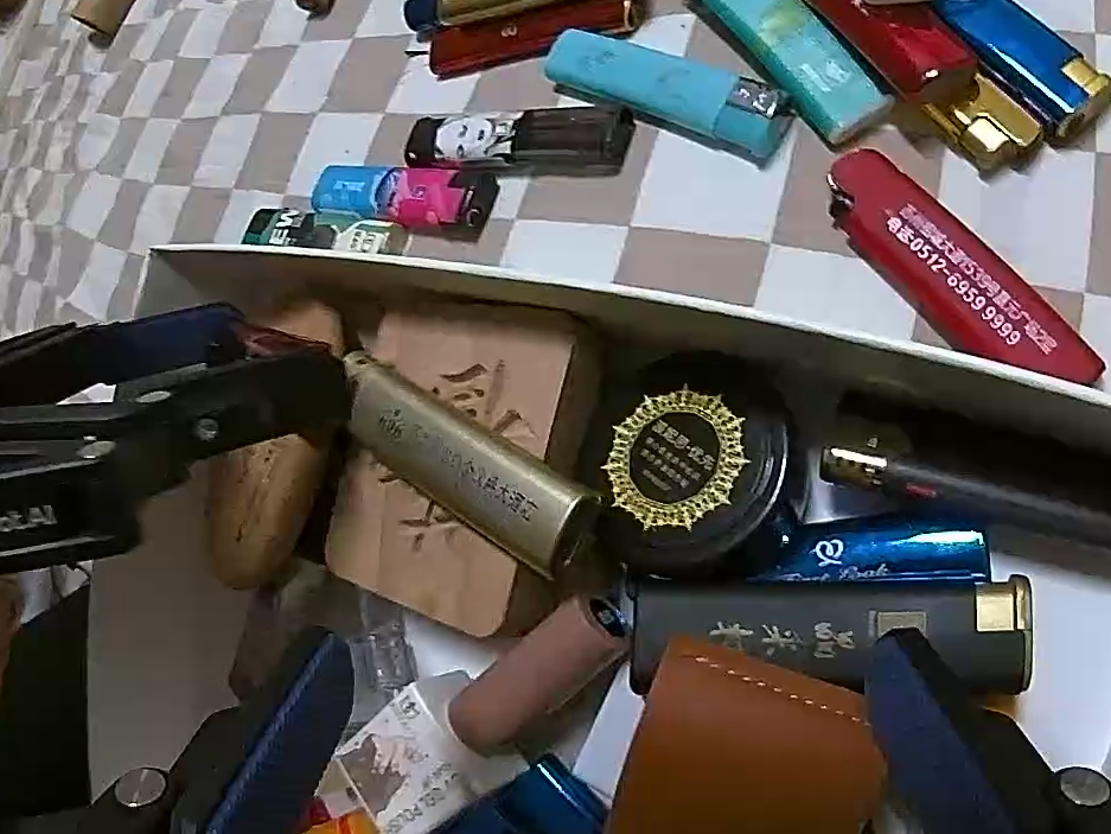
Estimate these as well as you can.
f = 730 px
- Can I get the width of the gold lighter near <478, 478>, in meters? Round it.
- I'd put it at 0.02 m.
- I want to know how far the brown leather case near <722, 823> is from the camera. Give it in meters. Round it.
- Around 0.12 m.
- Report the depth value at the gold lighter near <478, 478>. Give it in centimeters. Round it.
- I'd say 15 cm.
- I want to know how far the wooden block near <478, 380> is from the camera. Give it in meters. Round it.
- 0.16 m from the camera.
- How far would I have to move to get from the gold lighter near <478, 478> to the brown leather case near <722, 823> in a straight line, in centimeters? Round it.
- Looks like 8 cm.
